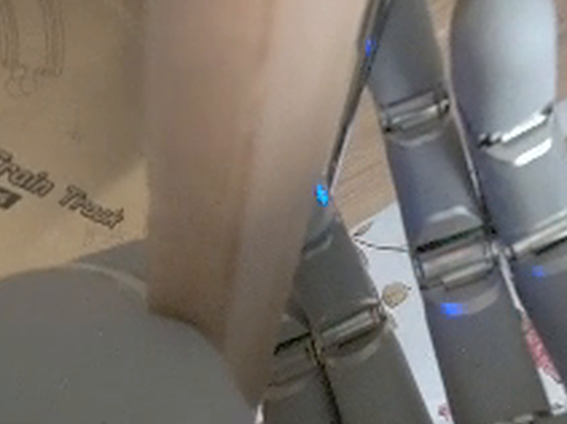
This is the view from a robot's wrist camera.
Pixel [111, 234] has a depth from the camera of 27.2 cm.
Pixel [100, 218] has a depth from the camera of 26.1 cm.
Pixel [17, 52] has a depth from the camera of 18.5 cm.
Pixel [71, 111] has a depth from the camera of 21.0 cm.
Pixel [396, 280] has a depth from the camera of 50.5 cm.
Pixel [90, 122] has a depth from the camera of 21.7 cm.
